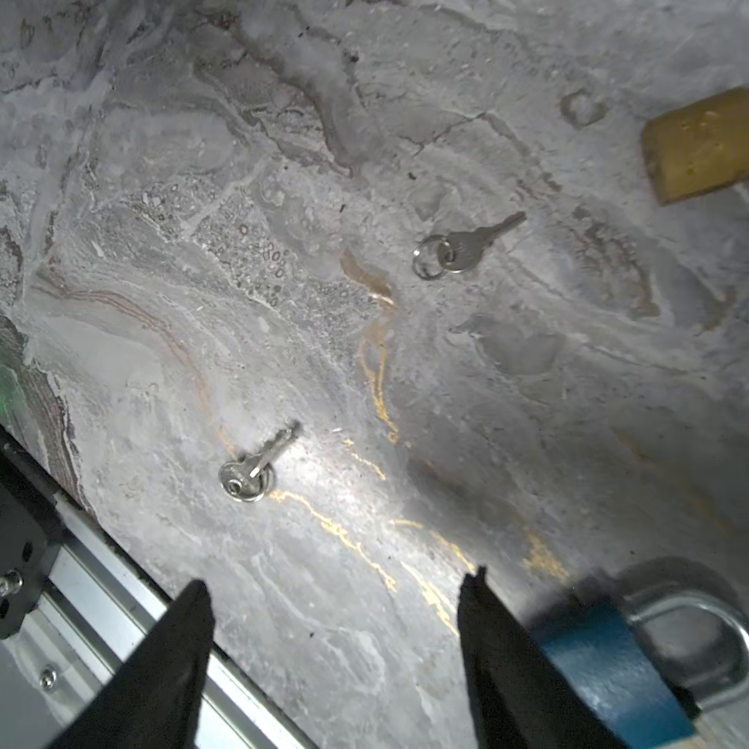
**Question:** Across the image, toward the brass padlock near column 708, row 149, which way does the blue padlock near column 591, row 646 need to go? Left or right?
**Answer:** Right

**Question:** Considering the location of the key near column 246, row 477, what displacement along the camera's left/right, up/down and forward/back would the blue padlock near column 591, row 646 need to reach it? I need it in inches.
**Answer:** Left: 4.6 inches; up: 1.4 inches; forward: 2.0 inches

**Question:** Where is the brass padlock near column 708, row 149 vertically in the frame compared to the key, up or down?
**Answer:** Up

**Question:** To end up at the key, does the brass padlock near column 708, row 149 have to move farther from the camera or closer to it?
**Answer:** Farther

